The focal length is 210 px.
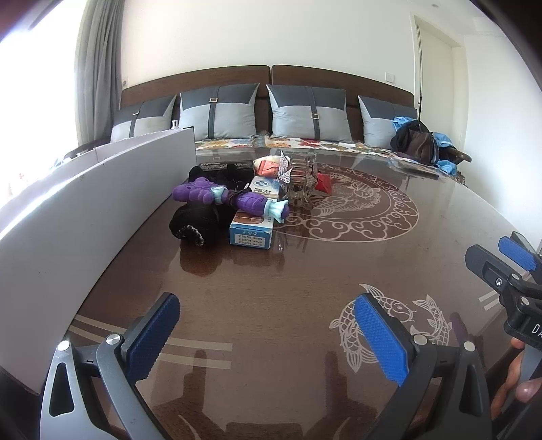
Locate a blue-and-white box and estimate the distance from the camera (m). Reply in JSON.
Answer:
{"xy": [252, 230], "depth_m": 0.198}

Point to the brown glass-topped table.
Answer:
(271, 288)

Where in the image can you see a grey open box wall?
(85, 217)

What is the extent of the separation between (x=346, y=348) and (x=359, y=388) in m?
0.032

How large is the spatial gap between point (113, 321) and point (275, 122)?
1.433 meters

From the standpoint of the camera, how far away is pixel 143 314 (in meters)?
0.139

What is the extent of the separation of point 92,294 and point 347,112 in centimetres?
173.3

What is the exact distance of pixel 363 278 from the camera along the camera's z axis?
0.573 ft

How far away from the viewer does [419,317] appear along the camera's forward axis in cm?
13.1

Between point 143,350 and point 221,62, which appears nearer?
point 143,350

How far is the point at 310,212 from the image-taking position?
0.914 ft

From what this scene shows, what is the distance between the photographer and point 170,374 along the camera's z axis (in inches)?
4.02

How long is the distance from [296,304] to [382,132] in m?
1.595

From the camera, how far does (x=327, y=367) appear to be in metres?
0.110

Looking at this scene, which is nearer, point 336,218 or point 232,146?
point 336,218

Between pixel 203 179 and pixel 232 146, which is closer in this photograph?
pixel 203 179

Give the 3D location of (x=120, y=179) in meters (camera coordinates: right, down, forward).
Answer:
(-0.167, -0.064, 0.192)

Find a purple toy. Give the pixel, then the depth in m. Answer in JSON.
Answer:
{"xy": [234, 198], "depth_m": 0.208}

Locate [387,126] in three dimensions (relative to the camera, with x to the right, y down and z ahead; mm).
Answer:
(909, -808, 1212)

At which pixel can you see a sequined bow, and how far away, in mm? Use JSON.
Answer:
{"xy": [298, 183], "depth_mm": 260}

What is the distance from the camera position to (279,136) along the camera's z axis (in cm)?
127.4

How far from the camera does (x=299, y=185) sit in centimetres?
26.2
